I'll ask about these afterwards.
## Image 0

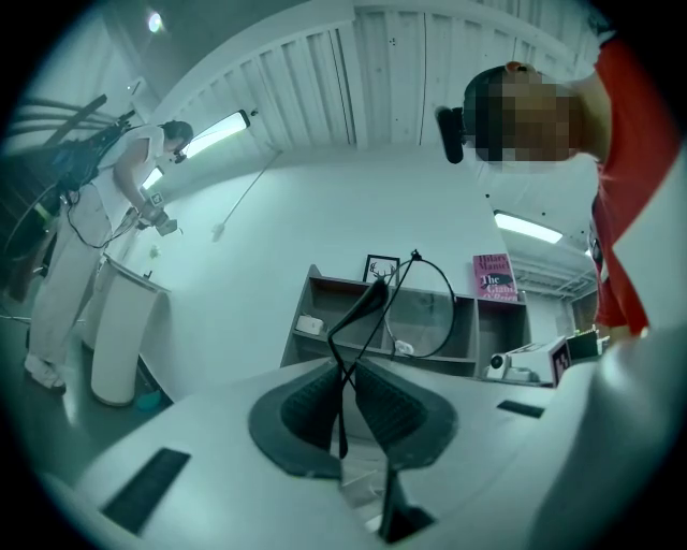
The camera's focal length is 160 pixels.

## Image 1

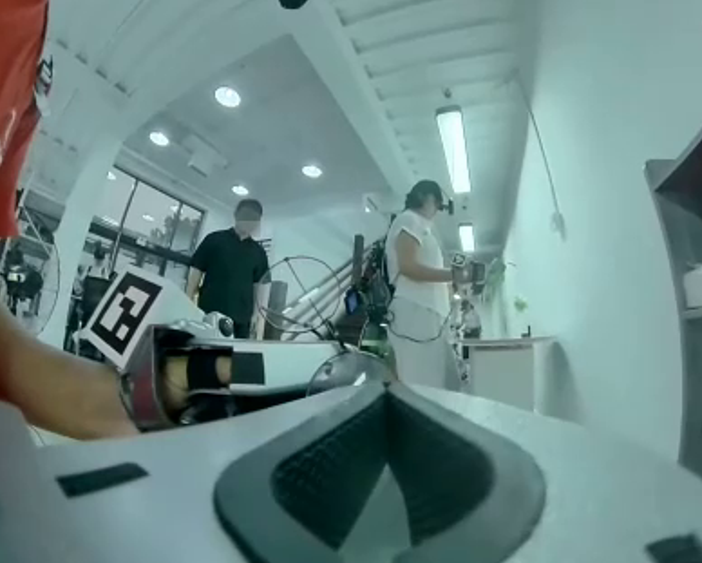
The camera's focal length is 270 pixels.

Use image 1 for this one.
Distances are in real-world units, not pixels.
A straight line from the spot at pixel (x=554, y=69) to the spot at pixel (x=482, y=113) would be one hundred twenty-two centimetres long.
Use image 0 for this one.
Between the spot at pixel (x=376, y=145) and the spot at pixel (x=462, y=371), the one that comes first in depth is the spot at pixel (x=462, y=371).
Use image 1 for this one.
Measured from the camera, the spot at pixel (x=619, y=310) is sixty-three centimetres away.
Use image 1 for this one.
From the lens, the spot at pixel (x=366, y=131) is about two hundred eleven centimetres away.
